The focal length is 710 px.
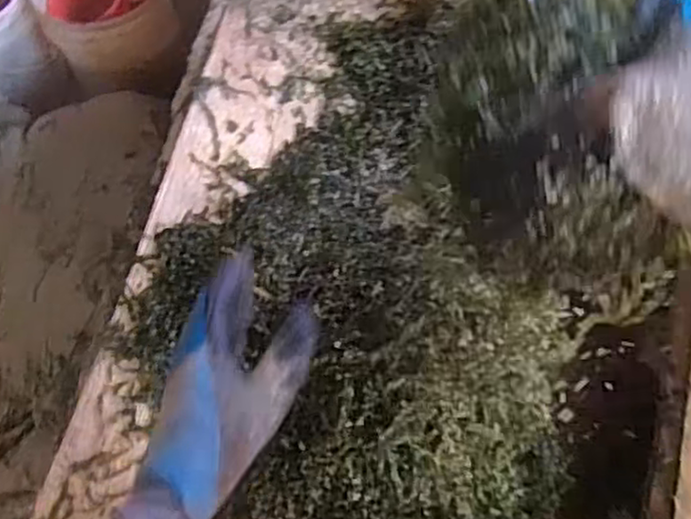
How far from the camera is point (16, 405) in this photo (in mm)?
1012

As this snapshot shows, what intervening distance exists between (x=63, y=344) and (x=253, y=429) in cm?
68.5

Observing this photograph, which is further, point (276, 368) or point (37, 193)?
point (37, 193)

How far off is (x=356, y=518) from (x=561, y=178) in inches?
15.93

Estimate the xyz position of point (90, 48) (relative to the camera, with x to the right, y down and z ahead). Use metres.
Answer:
(-0.532, -0.438, 1.393)

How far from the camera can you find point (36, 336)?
1.021 metres

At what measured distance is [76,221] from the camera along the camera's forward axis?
1056mm

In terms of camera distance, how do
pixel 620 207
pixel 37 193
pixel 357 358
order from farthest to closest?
pixel 37 193 > pixel 357 358 > pixel 620 207

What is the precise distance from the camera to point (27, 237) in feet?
3.423

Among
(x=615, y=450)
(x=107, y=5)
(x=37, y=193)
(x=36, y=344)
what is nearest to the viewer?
(x=615, y=450)

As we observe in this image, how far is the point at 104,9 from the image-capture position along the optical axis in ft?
4.651

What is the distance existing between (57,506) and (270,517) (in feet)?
0.604

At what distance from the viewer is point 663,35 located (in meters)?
0.298

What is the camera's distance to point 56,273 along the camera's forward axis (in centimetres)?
101.5

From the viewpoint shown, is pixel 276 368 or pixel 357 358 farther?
pixel 357 358

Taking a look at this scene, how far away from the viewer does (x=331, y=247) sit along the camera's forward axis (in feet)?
2.278

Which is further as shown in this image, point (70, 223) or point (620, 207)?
point (70, 223)

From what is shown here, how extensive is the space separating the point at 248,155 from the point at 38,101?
1.044 metres

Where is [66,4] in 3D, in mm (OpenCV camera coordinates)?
(-583, -532, 1384)

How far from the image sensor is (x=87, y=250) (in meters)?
1.009

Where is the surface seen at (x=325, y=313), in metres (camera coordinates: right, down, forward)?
(-0.022, 0.047, 0.637)

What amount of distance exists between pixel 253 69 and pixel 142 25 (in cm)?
71.2

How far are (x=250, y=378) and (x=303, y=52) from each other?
1.726 ft
